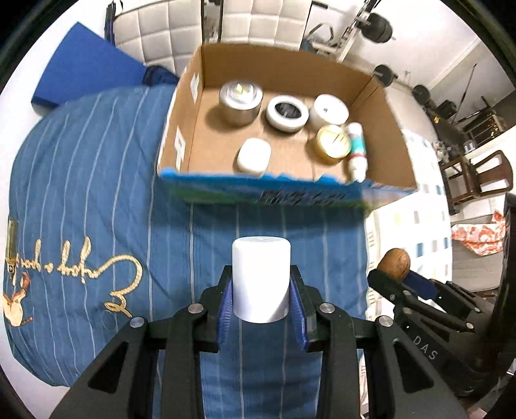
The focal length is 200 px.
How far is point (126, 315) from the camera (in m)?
0.22
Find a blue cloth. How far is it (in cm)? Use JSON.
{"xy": [176, 243], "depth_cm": 25.9}
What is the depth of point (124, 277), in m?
0.23
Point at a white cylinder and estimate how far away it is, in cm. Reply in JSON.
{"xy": [260, 259], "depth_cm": 9.2}
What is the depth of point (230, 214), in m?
0.28
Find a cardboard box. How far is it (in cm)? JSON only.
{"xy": [199, 146], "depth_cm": 29.4}
